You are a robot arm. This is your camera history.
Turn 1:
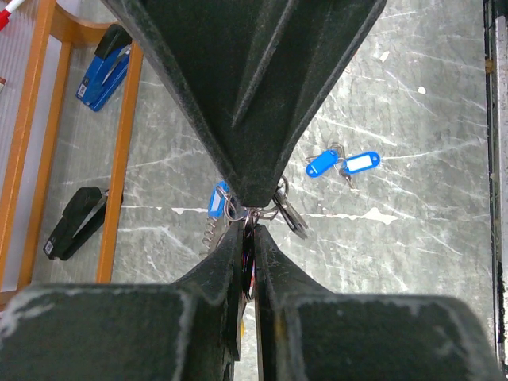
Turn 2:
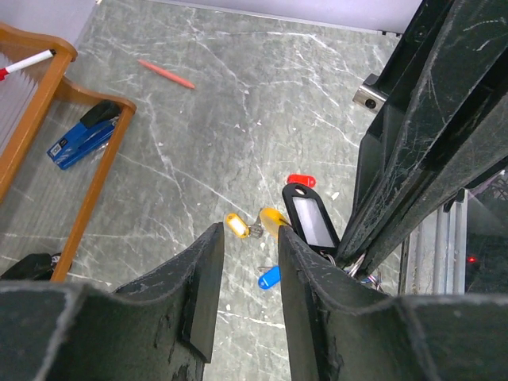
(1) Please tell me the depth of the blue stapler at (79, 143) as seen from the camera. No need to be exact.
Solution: 55 centimetres
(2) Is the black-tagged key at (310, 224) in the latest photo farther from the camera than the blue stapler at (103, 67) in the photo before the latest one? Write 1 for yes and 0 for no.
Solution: 0
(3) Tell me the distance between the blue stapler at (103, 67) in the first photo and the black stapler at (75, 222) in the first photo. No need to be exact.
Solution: 27 centimetres
